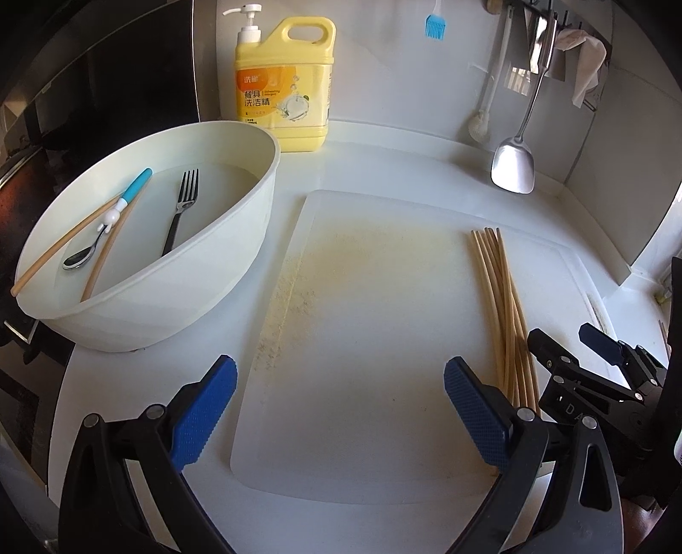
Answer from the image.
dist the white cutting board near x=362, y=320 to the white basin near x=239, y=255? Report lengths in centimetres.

9.3 cm

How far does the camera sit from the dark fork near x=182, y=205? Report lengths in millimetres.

219 mm

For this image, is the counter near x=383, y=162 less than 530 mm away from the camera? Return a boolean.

true

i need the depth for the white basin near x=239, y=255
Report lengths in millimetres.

162 mm

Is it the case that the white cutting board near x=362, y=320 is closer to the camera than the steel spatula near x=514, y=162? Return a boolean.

true

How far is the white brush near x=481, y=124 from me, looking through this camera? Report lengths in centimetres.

34.4 cm

